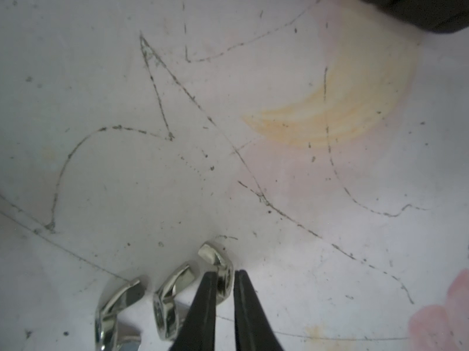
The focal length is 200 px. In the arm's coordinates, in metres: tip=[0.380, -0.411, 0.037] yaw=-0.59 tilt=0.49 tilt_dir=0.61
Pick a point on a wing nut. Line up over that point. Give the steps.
Wing nut: at (215, 258)
Spot straight below the gripper: (221, 269)
Gap right in the image ≈ -0.003 m
Gap up in the image ≈ 0.005 m
Image right, in the arm's axes = (cos(yaw), sin(yaw)) = (cos(-0.59), sin(-0.59)) = (0.831, -0.556)
Image up, in the arm's axes = (-sin(yaw), cos(yaw)) = (0.556, 0.831)
Move = gap right × image right + gap up × image up = -0.003 × (0.831, -0.556) + 0.005 × (0.556, 0.831) = (0.000, 0.006) m
Goal = tip + move = (0.380, -0.411) + (0.000, 0.006) = (0.380, -0.405) m
Length of the move = √(0.000² + 0.006²) = 0.006 m
Lined up before moving (within 0.02 m)? 0.006 < 0.02, so yes
